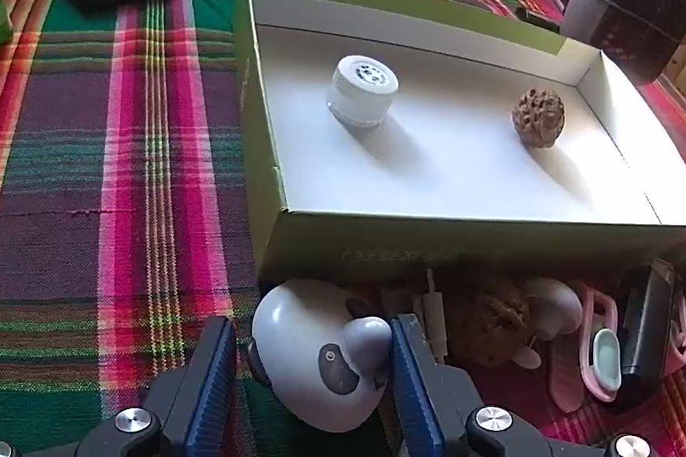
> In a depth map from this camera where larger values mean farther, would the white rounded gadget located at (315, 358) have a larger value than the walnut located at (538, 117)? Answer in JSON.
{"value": "no"}
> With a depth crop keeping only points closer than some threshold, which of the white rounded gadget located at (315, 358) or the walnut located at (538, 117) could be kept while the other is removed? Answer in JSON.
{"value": "the white rounded gadget"}
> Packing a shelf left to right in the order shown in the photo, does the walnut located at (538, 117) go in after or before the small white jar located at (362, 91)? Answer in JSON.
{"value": "after"}
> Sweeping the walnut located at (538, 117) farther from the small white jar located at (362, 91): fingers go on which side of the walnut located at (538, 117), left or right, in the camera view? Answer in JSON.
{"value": "left"}
